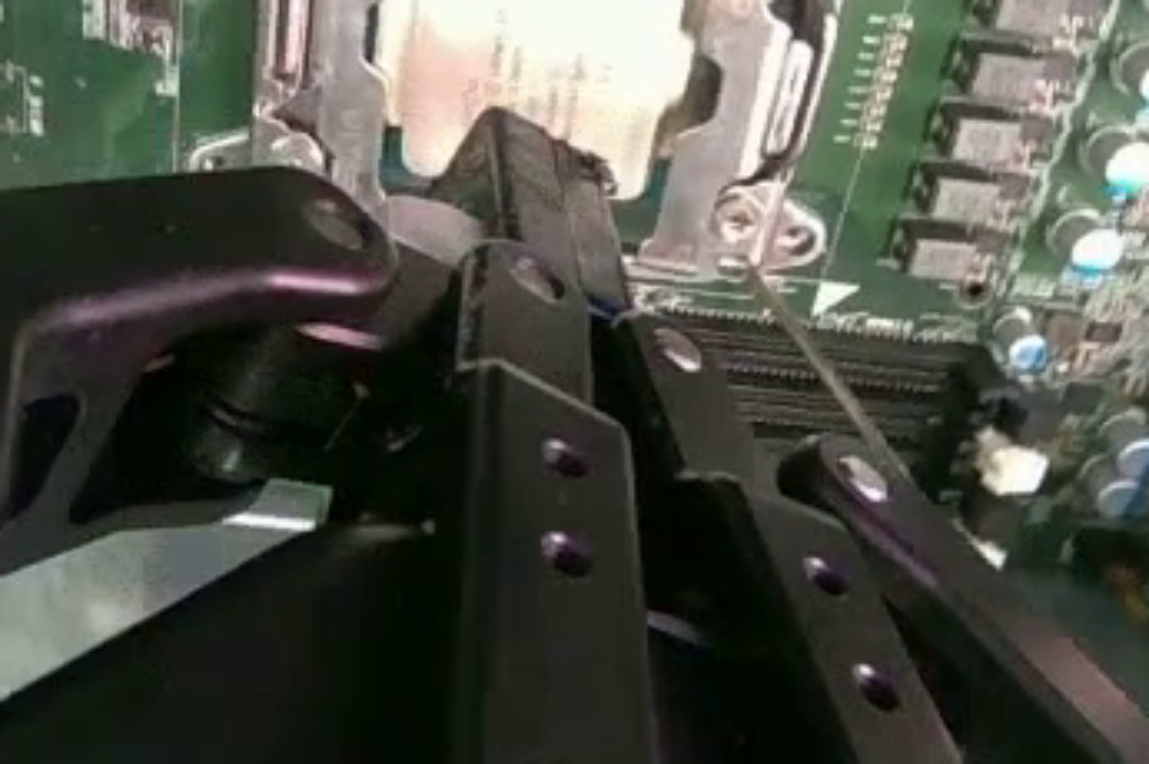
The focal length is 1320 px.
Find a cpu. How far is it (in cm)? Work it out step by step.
Pixel: (536, 18)
Edge pixels: (381, 26), (691, 64)
Span in the image = √((691 - 381)² + (64 - 26)²) = 312 px
Real span ≈ 4.5 cm
Distance = focal length × real span / span in the image = 1320 × 4.5 / 312 = 19.0 cm
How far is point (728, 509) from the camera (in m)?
0.100
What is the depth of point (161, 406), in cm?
10.8
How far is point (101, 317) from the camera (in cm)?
8.9
